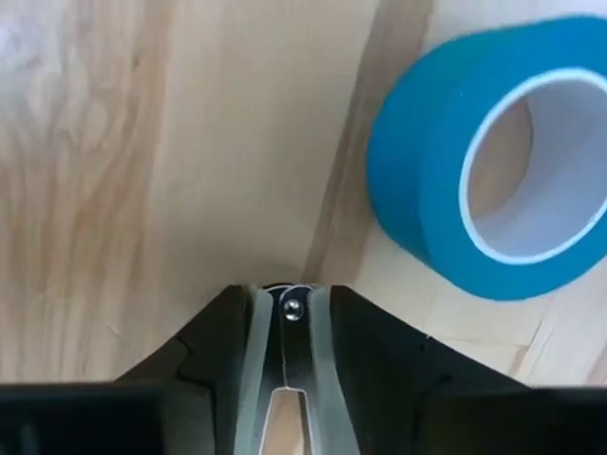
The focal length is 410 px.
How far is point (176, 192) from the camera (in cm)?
9.8
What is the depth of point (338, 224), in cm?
10.9
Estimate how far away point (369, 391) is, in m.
0.079
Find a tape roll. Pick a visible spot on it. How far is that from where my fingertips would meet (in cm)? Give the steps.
Where the fingertips would meet: pixel (292, 303), depth ≈ 11.0 cm
Tape roll: pixel (573, 62), depth ≈ 8.0 cm
Ahead = object depth - fingertip depth = 8.0 - 11.0 = -3.0 cm
Right of the fingertips ≈ 5.3 cm
Down from the fingertips ≈ -5.3 cm
Distance = √(ahead² + right² + down²) = √((-3.0)² + 5.3² + (-5.3)²) = 8.1 cm
